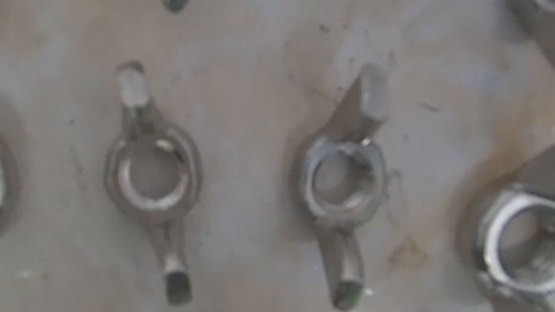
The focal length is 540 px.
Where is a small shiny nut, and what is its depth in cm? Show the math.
Position in the image: (530, 270)
Edges: (507, 290), (537, 195)
Size in pixels = sqrt((537 - 507)**2 + (290 - 195)**2) = 100 px
Actual size ~ 1.6 cm
Depth = focal length * actual size / size in pixels = 540 * 1.6 / 100 = 8.6 cm
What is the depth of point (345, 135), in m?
0.085
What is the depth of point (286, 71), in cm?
9.0
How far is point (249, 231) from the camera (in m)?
0.093
